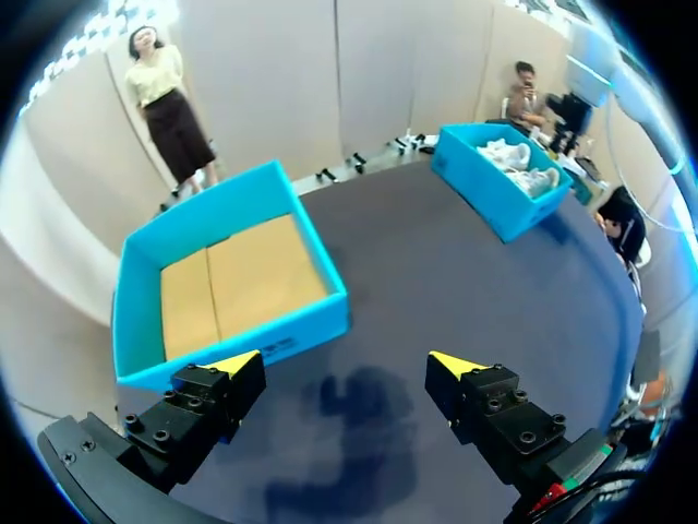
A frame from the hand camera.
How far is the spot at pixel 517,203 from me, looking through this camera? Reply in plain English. The spot at pixel 517,203 sits 36.8 centimeters from the camera.
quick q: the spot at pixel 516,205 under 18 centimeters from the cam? No.
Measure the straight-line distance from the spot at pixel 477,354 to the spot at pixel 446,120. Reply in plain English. The spot at pixel 477,354 and the spot at pixel 446,120 sit about 237.7 centimeters from each other.
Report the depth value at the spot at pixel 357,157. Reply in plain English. The depth at the spot at pixel 357,157 is 170.3 centimeters.
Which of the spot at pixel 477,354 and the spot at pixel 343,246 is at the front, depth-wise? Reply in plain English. The spot at pixel 477,354 and the spot at pixel 343,246 differ in depth, and the closer of them is the spot at pixel 477,354.
